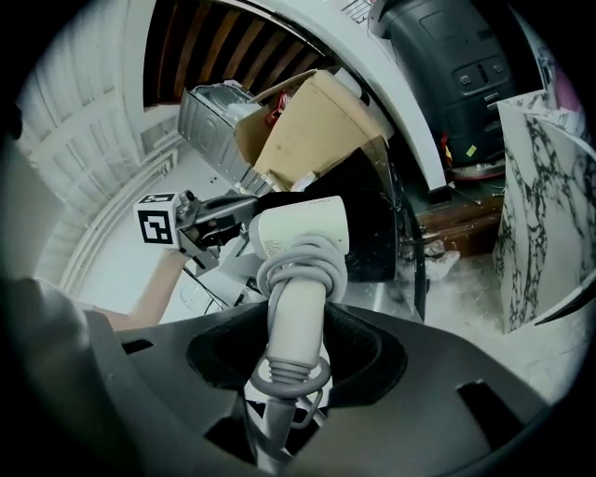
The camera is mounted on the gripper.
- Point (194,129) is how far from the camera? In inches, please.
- 33.1 inches
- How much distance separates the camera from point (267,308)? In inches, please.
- 3.6 inches
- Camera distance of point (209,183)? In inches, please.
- 90.7 inches
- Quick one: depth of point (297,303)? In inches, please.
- 3.4 inches
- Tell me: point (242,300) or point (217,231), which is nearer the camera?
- point (217,231)
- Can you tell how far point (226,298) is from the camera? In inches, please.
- 85.1 inches
